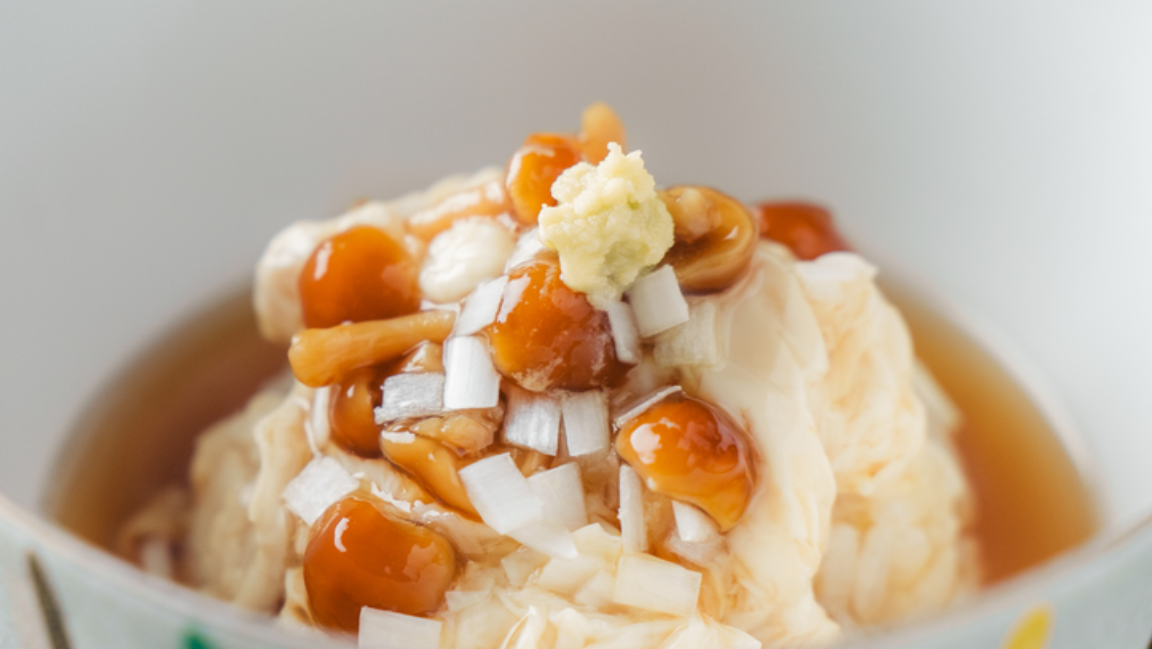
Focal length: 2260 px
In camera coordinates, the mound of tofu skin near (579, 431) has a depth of 19 cm.
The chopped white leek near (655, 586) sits 18 cm from the camera.
